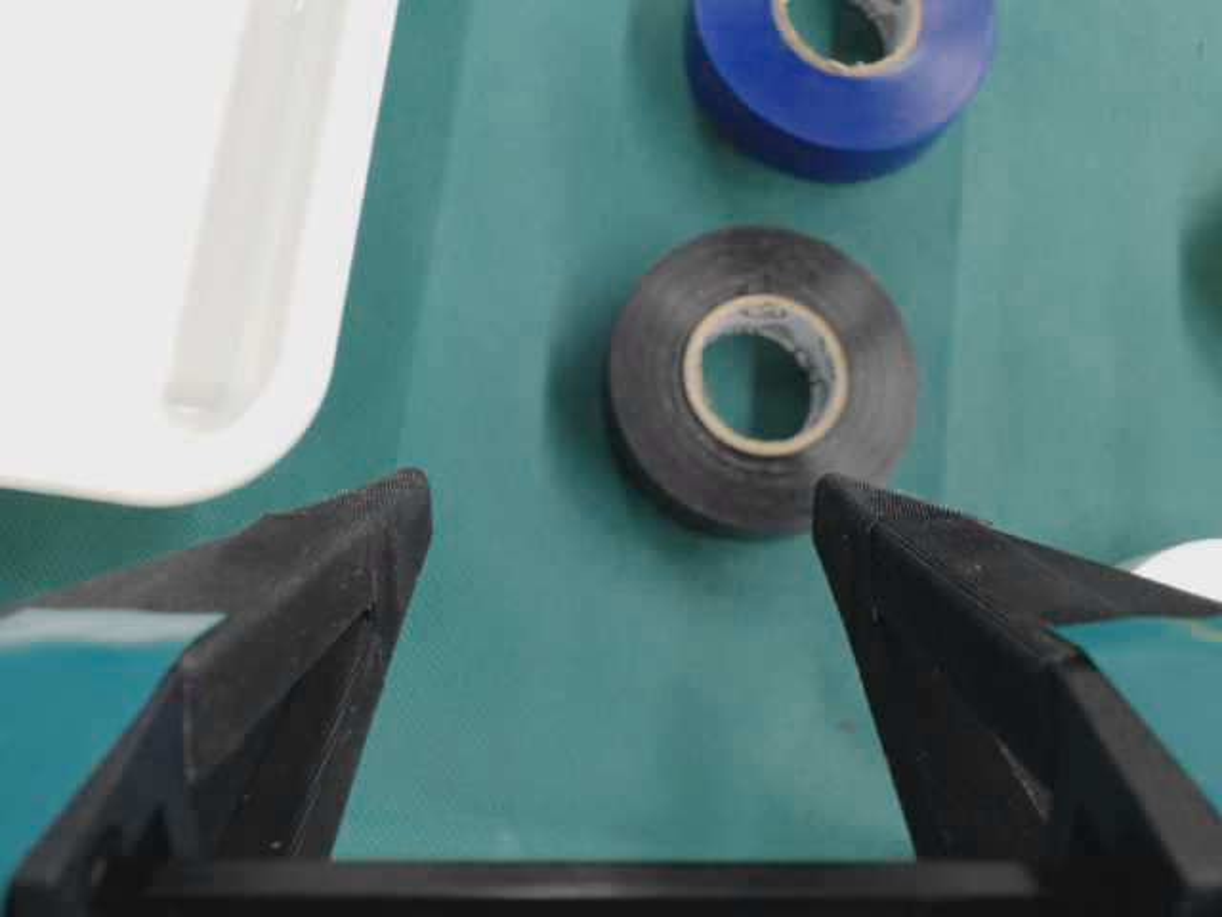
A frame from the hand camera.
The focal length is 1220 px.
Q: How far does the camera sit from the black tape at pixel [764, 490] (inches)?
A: 10.4
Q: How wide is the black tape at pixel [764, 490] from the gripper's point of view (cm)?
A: 7.0
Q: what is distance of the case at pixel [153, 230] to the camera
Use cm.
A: 27.6
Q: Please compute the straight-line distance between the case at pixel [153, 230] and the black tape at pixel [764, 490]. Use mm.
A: 150
